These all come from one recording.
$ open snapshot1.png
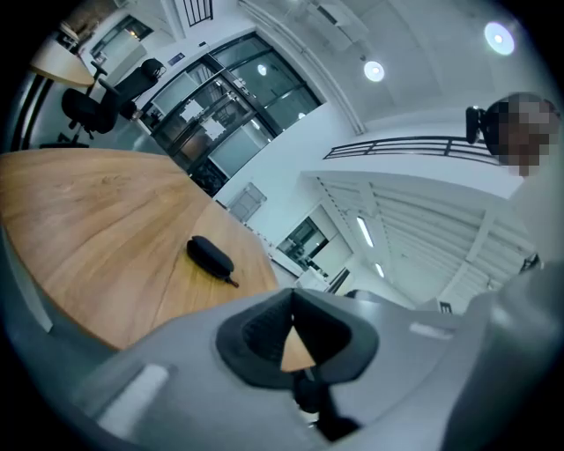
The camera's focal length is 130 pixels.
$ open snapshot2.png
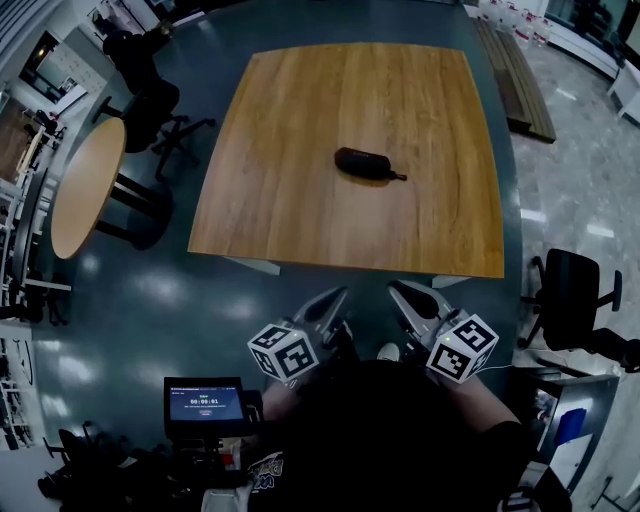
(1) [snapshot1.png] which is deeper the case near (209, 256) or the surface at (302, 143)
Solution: The surface at (302, 143)
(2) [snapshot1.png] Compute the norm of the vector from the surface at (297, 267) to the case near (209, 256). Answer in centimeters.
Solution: Approx. 461 cm
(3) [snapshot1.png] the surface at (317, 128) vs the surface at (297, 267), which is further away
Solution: The surface at (297, 267)
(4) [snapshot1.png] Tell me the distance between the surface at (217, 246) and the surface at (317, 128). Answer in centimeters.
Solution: Approx. 408 cm
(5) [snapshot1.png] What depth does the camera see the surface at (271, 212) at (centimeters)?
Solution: Approx. 359 cm
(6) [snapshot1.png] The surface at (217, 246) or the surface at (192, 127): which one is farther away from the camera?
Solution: The surface at (192, 127)
